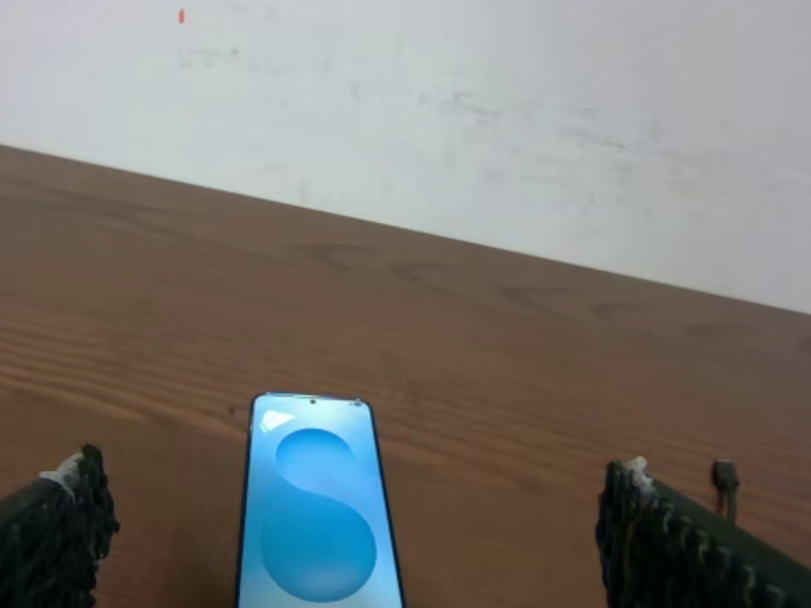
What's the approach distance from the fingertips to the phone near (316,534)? Only counting the approach direction, the phone near (316,534) is forward of the fingertip plane by 0.119 meters.
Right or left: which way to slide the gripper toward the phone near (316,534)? With the gripper as reference, the phone near (316,534) sits to the left.
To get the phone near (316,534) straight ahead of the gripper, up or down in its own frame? To aim directly at the phone near (316,534), the end effector must shift, in its own frame, down.
